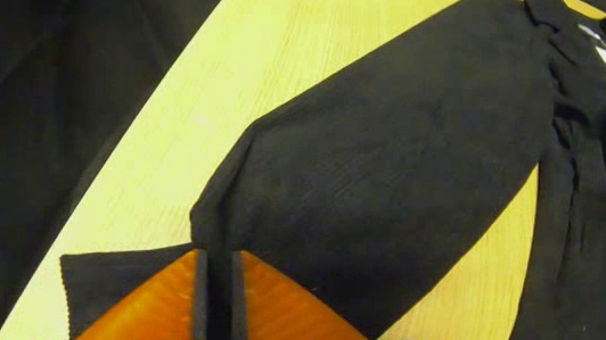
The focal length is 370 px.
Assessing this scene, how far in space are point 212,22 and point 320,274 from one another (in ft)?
0.707

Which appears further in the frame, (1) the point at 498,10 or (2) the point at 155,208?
(1) the point at 498,10

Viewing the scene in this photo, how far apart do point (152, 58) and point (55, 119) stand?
30.3 centimetres

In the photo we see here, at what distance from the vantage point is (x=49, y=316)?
0.116 m

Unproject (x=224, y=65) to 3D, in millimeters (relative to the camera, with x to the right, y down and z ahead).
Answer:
(-49, -75, 216)

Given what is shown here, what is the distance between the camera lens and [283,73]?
0.218 meters

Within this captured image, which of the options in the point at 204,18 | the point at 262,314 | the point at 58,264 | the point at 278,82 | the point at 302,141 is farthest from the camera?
the point at 204,18

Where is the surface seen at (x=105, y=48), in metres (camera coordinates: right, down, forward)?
(-0.360, -0.249, 0.555)

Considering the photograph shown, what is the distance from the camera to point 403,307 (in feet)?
0.481

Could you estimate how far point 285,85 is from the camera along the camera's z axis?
21.2 centimetres

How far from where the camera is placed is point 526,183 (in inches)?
7.74

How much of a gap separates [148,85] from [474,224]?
72.8 centimetres

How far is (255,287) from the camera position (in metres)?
0.115

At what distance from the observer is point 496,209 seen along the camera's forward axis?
0.182 m

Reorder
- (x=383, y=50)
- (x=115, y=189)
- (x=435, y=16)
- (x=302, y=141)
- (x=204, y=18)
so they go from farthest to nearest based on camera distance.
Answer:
(x=204, y=18) > (x=435, y=16) > (x=383, y=50) > (x=302, y=141) > (x=115, y=189)

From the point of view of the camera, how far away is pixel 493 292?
155mm

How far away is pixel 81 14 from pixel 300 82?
0.503 metres

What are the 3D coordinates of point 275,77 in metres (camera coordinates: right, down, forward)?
(-0.016, -0.064, 0.214)

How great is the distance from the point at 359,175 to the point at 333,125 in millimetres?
37

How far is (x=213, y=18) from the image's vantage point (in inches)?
9.79

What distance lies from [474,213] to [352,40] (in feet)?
0.528

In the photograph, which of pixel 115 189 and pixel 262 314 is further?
pixel 115 189
